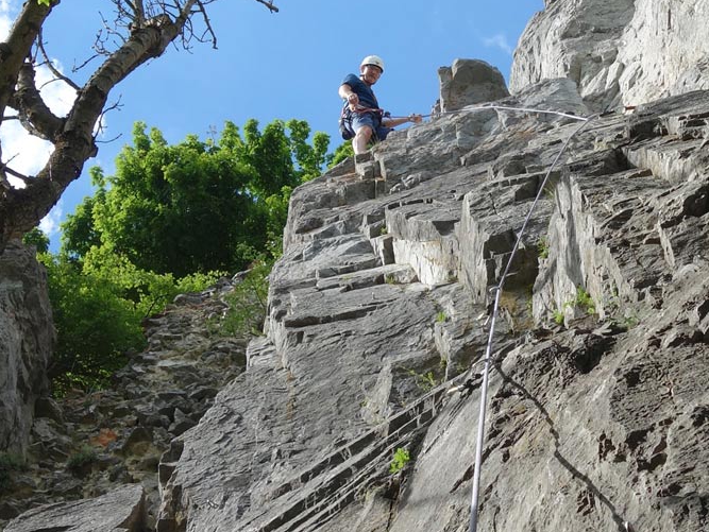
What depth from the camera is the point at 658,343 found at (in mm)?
5344

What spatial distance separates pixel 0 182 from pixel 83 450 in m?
5.14

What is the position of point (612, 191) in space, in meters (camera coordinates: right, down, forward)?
(2.05, -0.59, 8.28)

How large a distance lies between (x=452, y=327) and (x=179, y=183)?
17800mm

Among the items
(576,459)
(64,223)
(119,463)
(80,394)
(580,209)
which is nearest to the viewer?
(576,459)

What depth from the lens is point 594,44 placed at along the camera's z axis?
19.5 m

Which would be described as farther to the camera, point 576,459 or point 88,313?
point 88,313

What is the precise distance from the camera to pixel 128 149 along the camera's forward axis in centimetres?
2787

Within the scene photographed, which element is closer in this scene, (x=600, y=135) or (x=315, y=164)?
(x=600, y=135)

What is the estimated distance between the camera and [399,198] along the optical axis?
14592mm

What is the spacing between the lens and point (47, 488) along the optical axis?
12.2 m

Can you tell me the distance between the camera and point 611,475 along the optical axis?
15.1 ft

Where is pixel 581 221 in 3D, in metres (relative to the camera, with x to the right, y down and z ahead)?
(1.74, -0.34, 8.02)

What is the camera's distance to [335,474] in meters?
7.68

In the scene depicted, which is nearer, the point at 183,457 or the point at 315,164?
the point at 183,457

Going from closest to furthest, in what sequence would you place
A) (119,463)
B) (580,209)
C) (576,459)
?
1. (576,459)
2. (580,209)
3. (119,463)

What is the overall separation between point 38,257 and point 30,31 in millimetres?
9680

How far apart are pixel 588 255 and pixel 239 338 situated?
9410 mm

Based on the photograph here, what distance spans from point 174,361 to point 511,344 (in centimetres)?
938

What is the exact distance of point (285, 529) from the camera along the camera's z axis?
743 centimetres

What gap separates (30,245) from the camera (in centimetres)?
1676

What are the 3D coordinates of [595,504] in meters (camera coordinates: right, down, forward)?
(1.02, 1.01, 4.51)

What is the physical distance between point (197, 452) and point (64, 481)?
3365mm
